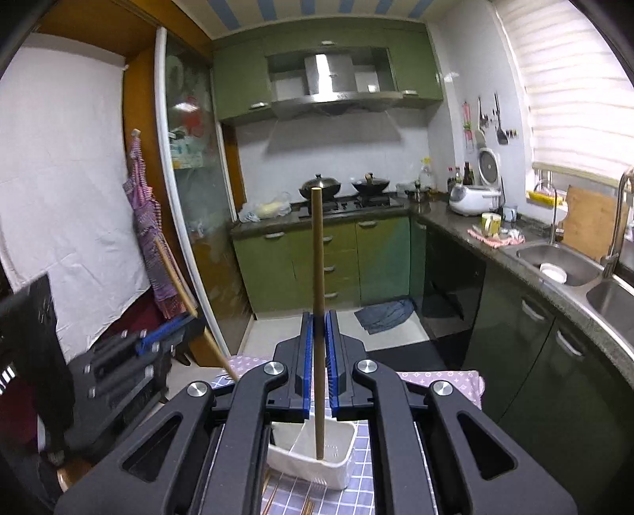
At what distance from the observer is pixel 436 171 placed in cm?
187.9

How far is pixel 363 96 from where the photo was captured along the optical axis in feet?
4.592

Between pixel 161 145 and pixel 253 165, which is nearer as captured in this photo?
pixel 161 145

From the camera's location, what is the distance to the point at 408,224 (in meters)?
1.644

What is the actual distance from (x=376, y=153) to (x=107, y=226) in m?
2.063

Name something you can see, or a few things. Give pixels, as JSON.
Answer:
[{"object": "sink counter", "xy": [532, 267]}, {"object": "blue checked tablecloth", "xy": [365, 491]}]

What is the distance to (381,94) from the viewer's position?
4.514 ft

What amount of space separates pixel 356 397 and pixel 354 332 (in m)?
1.731

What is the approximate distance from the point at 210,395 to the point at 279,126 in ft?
7.225

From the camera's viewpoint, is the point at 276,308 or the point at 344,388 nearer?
the point at 344,388

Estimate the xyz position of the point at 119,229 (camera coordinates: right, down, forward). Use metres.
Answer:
(-0.989, -0.163, 0.939)

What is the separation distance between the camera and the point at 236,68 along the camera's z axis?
4.418 ft

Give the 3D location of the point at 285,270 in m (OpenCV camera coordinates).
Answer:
(-0.215, 0.067, 1.797)

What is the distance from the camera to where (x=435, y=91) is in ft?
4.582

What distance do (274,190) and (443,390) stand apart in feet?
7.109

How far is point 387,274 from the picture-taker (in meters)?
1.813

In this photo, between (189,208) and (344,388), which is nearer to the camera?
(344,388)

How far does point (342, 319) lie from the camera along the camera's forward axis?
188.5cm
